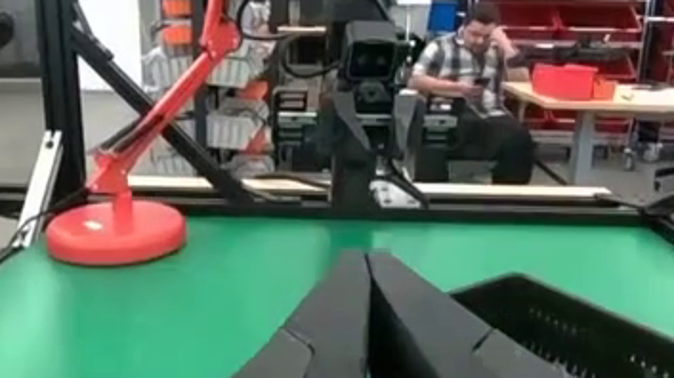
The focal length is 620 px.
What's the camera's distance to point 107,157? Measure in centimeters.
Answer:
64.3 cm
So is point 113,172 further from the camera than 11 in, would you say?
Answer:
yes
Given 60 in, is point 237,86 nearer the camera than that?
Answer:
no
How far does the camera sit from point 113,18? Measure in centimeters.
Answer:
493.3 cm
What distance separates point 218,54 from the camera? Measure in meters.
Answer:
0.725 m
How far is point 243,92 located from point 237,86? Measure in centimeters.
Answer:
16.4 cm
